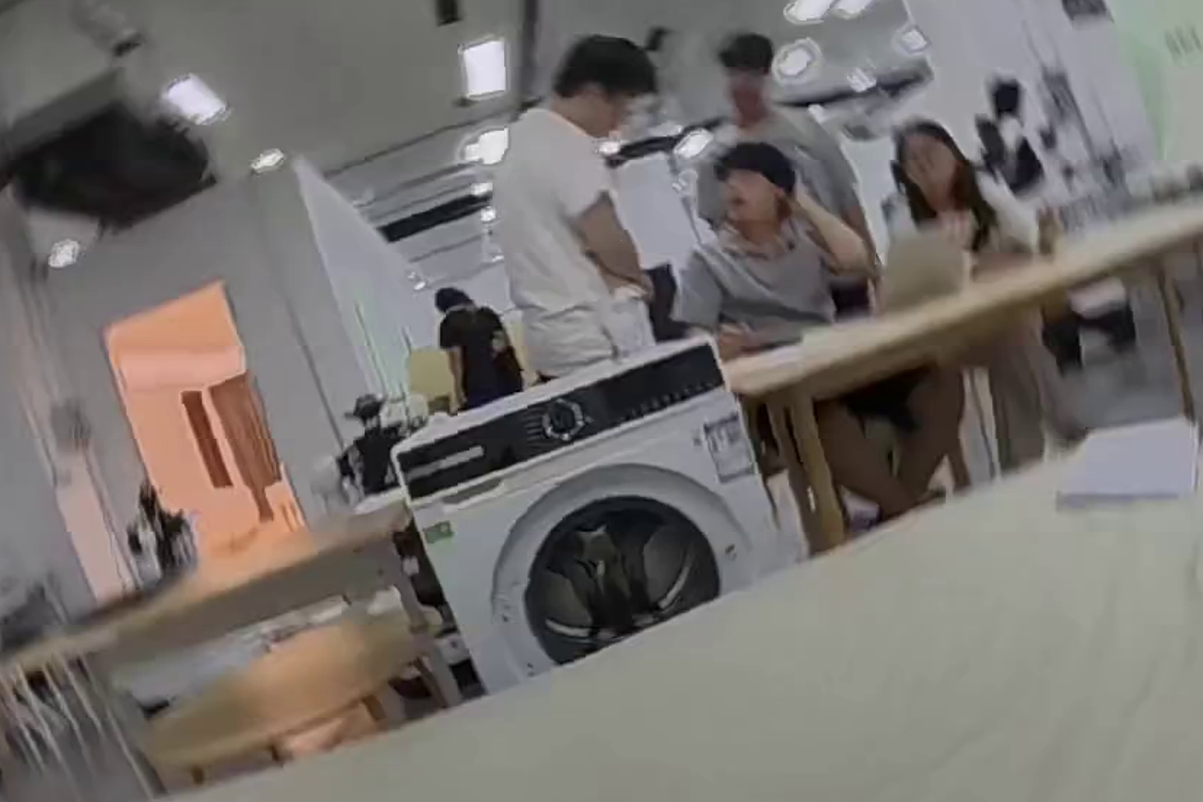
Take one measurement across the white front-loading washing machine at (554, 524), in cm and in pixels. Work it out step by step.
Actual span ≈ 57.3 cm
Opposite edges: (434, 567), (753, 454)
Span in the image = √((753 - 434)² + (567 - 454)²) = 338 px
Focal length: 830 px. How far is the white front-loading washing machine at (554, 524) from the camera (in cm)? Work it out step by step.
Distance from the camera = focal length · actual span / span in the image = 830 · 57.3 / 338 = 140.7 cm
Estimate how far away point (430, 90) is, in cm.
812.8
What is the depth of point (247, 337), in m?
5.89
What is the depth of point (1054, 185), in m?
3.65
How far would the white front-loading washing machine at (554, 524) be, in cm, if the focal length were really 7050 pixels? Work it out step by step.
Distance from the camera = focal length · actual span / span in the image = 7050 · 57.3 / 338 = 1195.2 cm
